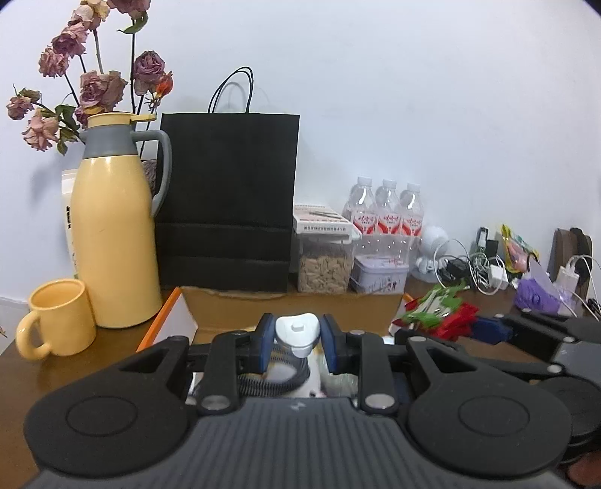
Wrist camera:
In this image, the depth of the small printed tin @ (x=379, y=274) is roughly 53.3 centimetres.
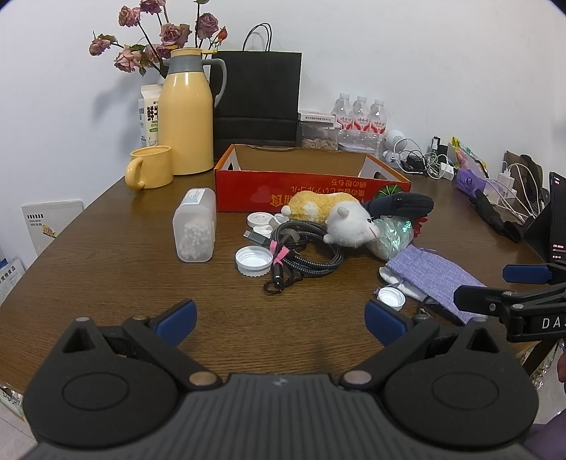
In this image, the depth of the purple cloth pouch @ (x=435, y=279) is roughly 26.7 centimetres.
